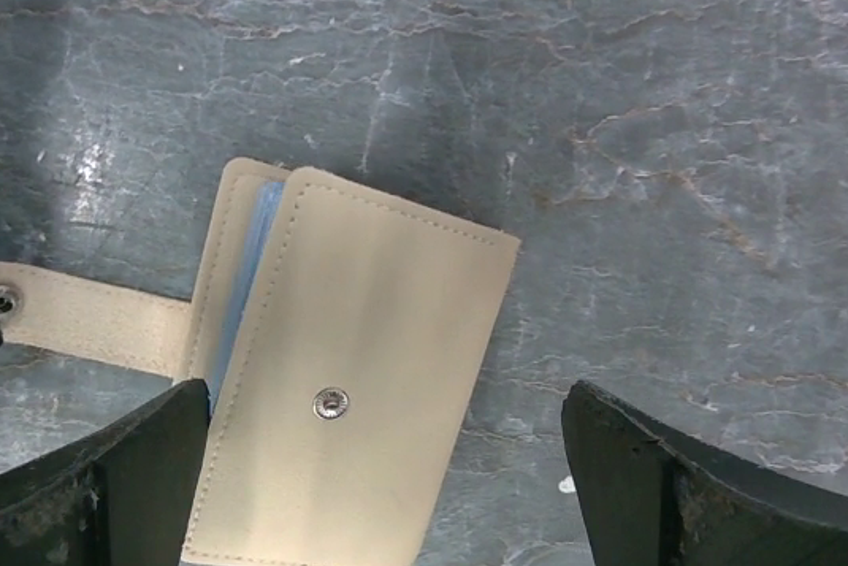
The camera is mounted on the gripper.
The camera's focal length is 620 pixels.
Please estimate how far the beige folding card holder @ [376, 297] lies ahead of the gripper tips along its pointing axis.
roughly 2.4 cm
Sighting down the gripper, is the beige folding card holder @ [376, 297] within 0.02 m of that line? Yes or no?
yes
